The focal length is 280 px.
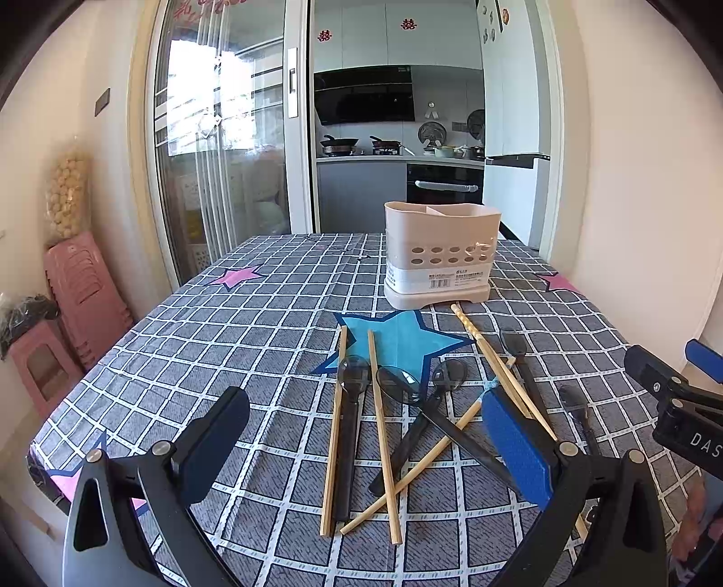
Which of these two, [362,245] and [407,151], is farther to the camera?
[407,151]

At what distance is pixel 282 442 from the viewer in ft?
0.640

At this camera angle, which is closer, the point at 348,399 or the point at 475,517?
the point at 475,517

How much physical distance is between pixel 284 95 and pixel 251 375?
2.330 feet

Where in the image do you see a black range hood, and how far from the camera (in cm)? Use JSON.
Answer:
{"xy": [363, 95], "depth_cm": 193.9}

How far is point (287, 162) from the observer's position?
662mm

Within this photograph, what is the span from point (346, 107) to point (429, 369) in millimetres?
2603

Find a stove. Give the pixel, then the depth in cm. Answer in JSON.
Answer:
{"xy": [387, 151], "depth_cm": 204.0}

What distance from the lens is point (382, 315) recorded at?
0.359m

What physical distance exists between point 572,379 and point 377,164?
2.025 meters

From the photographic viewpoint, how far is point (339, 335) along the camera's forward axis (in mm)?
324

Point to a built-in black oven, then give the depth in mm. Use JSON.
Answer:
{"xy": [445, 185], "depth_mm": 1835}

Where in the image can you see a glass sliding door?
(225, 149)

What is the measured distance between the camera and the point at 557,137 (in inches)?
17.09

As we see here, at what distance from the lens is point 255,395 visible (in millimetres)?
239

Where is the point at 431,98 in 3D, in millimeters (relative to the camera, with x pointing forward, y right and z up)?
(1898, 588, 1859)

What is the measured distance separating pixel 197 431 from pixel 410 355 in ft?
0.797

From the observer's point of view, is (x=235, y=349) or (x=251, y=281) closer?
(x=235, y=349)

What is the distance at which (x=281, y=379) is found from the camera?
0.851ft

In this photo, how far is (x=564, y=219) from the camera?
1.663 feet

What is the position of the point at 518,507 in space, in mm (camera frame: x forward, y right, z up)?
(134, 106, -137)
